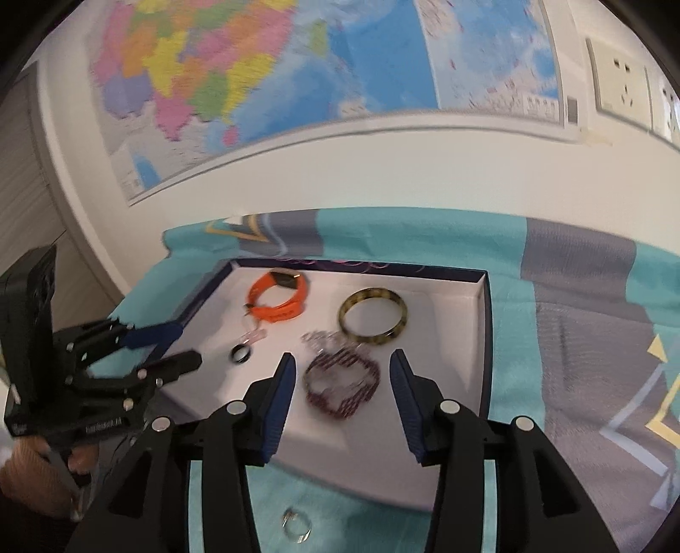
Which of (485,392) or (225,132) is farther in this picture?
(225,132)

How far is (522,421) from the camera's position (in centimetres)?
6.3

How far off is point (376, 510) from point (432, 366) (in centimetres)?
11.1

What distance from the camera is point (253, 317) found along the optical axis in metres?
0.261

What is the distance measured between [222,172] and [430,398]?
418 millimetres

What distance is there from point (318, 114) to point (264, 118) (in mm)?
77

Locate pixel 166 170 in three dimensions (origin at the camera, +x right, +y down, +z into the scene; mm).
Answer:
(-349, -248, 391)

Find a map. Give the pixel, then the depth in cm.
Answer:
(276,77), 22.1 cm

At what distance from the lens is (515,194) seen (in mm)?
218

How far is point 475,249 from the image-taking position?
259 mm

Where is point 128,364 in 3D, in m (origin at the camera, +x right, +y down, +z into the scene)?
(-0.289, 0.096, 0.259)

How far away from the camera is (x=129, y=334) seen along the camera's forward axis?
16.0 centimetres

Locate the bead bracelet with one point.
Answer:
(342, 383)

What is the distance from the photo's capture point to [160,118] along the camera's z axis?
0.304m

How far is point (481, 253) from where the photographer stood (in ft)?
0.847

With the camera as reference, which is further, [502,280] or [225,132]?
[225,132]

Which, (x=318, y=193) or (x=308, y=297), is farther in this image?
(x=318, y=193)

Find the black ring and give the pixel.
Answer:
[240, 353]

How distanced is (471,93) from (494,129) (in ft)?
0.138

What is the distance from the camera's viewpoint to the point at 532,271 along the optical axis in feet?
0.778
